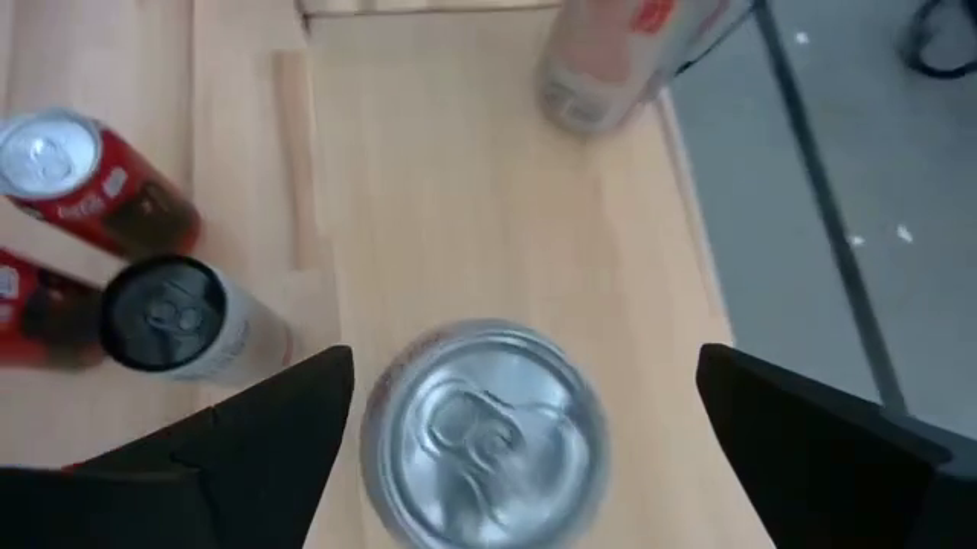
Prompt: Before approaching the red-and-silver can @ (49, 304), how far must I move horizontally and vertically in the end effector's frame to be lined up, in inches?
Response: 10.2 left, 2.3 down

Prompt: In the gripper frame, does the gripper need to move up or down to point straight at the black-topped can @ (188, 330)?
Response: down

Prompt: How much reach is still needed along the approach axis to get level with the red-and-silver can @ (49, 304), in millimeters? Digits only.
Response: 161

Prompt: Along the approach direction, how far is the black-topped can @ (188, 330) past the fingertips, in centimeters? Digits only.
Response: 10.4

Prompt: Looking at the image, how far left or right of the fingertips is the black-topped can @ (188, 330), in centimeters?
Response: 14.4 left

